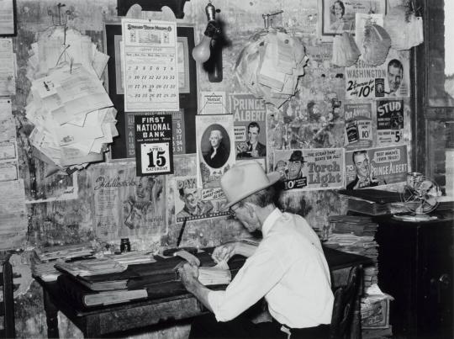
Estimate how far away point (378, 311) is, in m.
4.734
